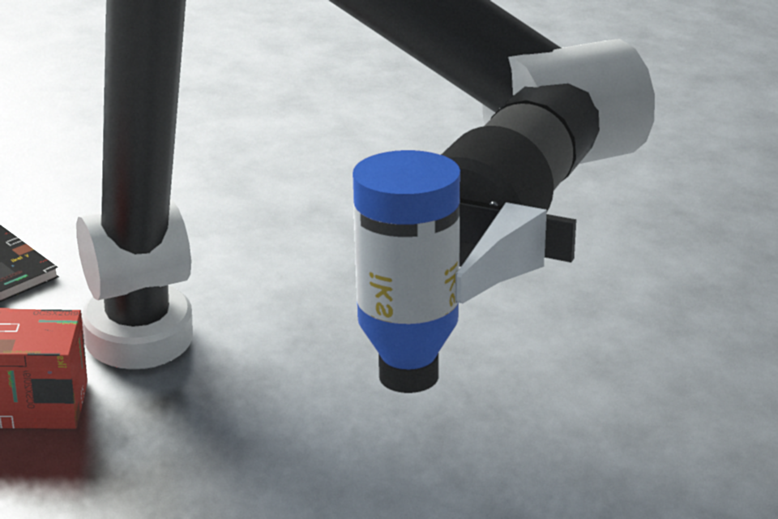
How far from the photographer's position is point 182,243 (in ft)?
3.58

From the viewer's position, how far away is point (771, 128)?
160.4 centimetres

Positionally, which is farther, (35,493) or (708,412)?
(708,412)

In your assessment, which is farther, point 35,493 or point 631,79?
point 35,493

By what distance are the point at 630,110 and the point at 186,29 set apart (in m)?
1.10

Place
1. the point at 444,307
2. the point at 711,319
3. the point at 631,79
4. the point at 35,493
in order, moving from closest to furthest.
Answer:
the point at 444,307, the point at 631,79, the point at 35,493, the point at 711,319

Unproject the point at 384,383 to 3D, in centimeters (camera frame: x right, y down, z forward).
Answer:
(-0.2, 6.1, 62.7)

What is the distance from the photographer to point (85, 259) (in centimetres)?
110.6

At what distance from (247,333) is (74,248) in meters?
0.23

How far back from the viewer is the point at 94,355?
1.13 m

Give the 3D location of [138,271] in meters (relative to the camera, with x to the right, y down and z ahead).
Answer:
(-0.213, 0.010, 1.081)

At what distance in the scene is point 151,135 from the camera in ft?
3.21

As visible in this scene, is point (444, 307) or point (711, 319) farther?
point (711, 319)

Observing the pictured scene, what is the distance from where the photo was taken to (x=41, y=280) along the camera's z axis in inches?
48.43

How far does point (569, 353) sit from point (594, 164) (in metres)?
0.38

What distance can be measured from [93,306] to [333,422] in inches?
9.73

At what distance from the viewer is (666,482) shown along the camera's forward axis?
1042 millimetres

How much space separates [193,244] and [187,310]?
16.9 cm

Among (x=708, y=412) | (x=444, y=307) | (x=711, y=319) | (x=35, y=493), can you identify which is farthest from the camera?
(x=711, y=319)

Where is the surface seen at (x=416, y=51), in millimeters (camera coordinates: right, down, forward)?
(17, -130, 796)

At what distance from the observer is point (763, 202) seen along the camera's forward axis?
1.44 m

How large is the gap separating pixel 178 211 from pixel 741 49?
3.358 ft

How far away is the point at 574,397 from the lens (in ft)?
3.70
